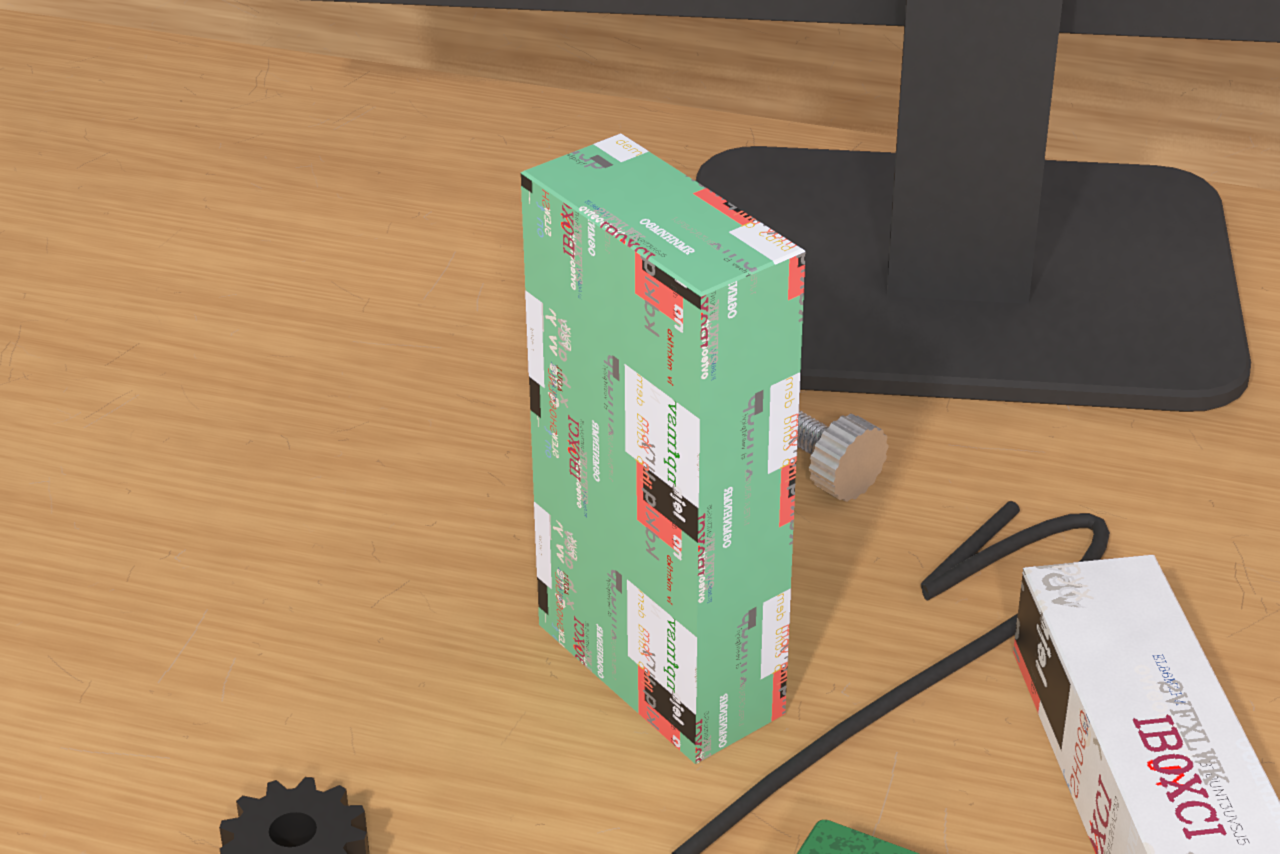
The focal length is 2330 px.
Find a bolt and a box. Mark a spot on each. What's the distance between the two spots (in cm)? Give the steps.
Bolt: pixel (842, 453), depth ≈ 80.6 cm
Box: pixel (663, 437), depth ≈ 65.9 cm
Offset across the image ≈ 6.4 cm
Depth offset = 80.6 - 65.9 = 14.7 cm
Distance = √(offset across the image² + depth offset²) = √(6.4² + 14.7²) = 16.0 cm
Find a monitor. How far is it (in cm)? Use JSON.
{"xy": [970, 214], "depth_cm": 88.6}
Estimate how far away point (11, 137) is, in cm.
103.7
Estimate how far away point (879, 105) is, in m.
1.195
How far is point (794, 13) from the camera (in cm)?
87.3
